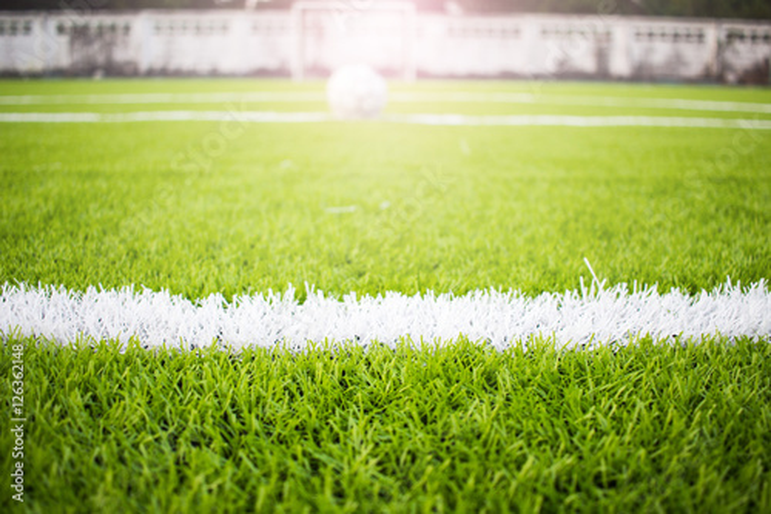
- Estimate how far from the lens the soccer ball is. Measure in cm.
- Approximately 202.7 cm.
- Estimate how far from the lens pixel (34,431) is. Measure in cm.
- Approximately 56.1 cm.
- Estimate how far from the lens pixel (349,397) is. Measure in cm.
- Approximately 59.6 cm.
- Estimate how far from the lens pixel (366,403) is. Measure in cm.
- Approximately 59.0 cm.
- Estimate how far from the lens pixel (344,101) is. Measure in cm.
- Approximately 205.4 cm.
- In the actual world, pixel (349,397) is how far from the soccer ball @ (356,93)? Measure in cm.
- Approximately 161.5 cm.
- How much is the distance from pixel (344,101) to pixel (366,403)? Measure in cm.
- Approximately 164.1 cm.
